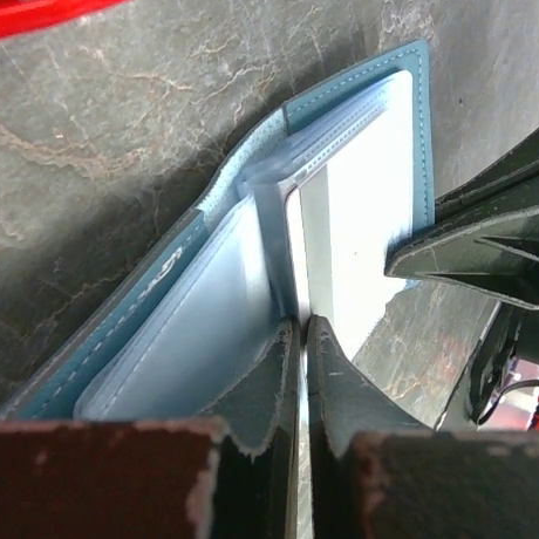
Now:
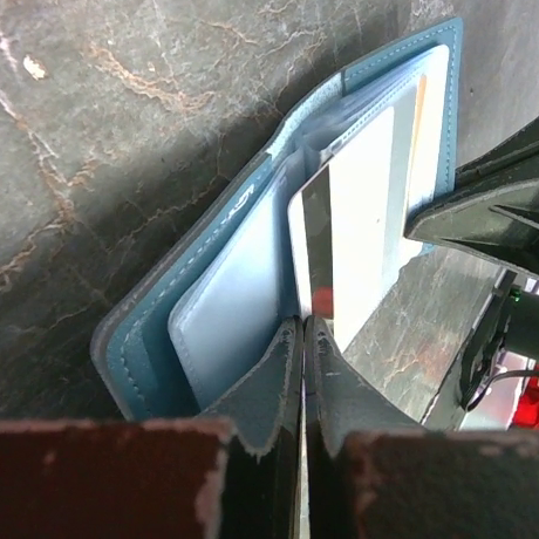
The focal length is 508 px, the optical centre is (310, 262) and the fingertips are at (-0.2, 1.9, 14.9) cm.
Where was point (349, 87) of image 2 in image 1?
[294, 123]
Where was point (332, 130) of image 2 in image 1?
[278, 173]
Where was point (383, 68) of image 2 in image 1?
[331, 101]
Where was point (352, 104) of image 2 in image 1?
[301, 143]
